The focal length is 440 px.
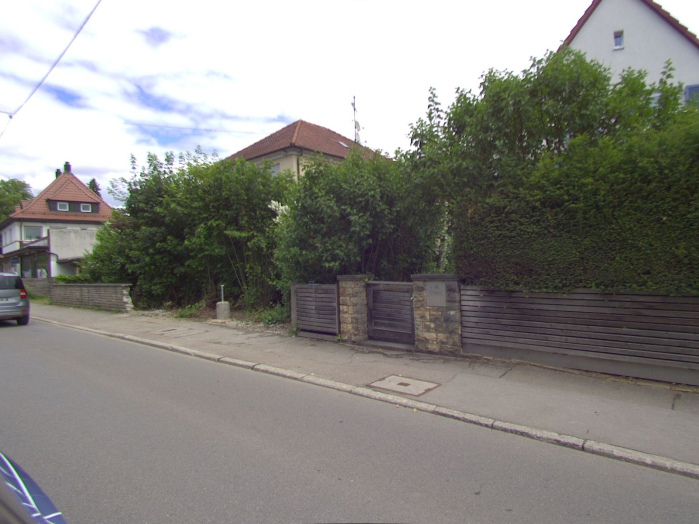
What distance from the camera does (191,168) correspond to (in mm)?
14440

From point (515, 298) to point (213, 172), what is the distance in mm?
11555

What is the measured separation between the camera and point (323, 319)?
8549mm

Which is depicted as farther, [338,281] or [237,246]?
[237,246]

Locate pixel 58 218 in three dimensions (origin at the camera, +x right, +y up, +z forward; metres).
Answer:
(-28.86, 4.24, 44.13)

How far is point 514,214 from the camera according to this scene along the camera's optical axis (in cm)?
606

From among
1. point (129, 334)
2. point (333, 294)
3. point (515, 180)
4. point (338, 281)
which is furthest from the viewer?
point (129, 334)

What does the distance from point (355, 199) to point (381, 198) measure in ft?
1.86

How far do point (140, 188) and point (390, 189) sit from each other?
36.2 feet

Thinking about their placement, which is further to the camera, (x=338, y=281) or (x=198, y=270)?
(x=198, y=270)

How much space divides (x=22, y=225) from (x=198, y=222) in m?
37.3

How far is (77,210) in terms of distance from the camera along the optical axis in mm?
45862

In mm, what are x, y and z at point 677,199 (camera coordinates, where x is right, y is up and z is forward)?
(3666, 682, 4755)

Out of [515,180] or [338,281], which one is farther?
[338,281]

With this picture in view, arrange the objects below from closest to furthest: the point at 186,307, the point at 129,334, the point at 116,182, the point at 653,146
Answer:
the point at 653,146 < the point at 129,334 < the point at 186,307 < the point at 116,182

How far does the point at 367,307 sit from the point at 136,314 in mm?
9824

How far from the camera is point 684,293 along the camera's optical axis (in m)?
4.76

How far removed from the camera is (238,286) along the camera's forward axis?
1568cm

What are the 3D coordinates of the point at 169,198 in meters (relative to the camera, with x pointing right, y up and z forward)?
(-6.12, 2.08, 15.02)

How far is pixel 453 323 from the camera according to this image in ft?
21.7

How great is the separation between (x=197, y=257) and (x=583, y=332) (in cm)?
1324

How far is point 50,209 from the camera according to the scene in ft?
146

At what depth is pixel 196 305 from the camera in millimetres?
15383
